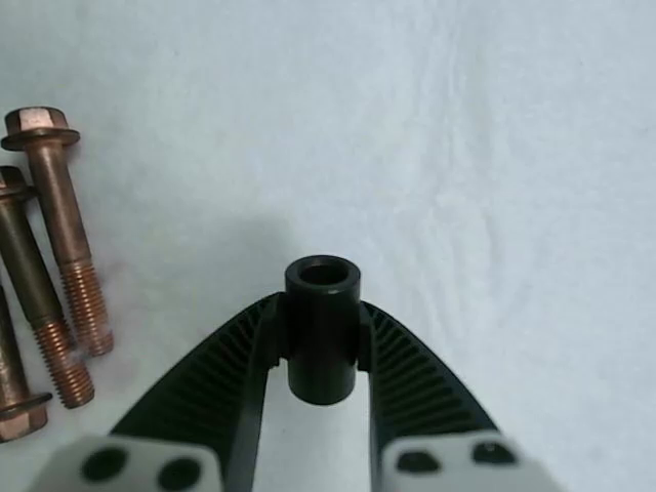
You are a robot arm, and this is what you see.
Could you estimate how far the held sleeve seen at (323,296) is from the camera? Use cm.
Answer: 11.6 cm.
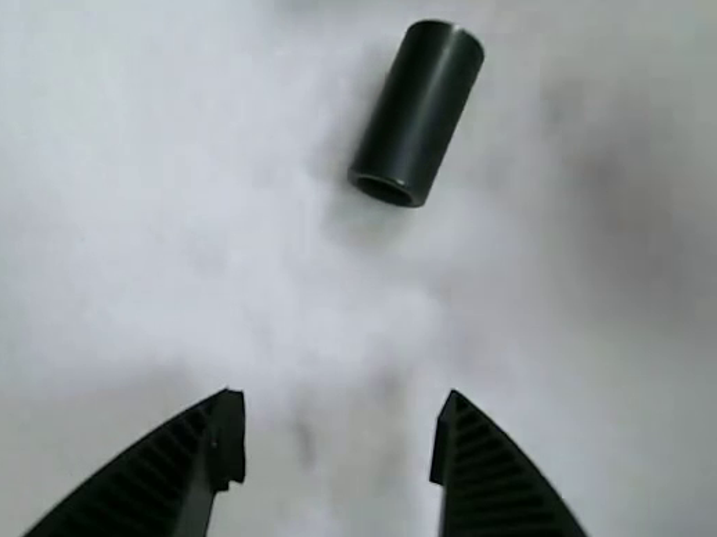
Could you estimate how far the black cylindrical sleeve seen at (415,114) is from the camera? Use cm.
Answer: 12.7 cm.
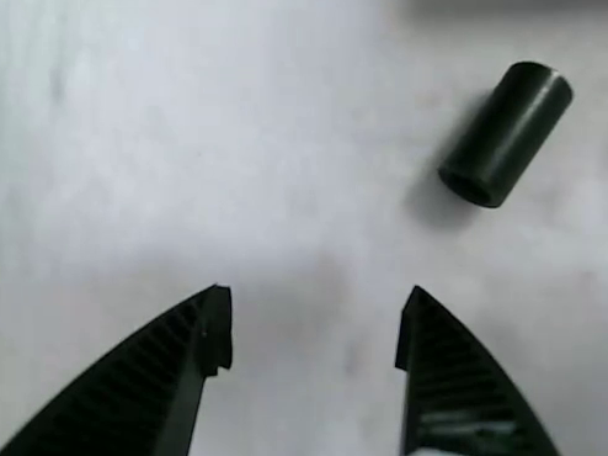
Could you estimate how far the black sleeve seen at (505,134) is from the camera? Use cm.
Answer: 13.6 cm.
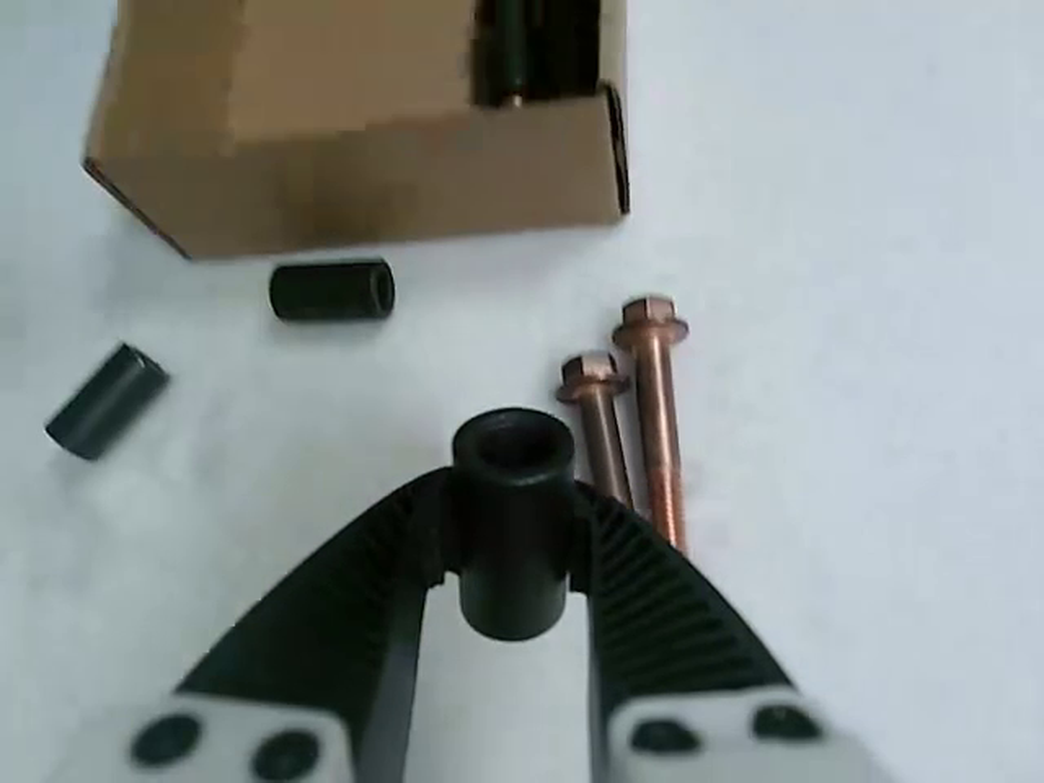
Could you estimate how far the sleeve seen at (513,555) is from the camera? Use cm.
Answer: 12.2 cm.
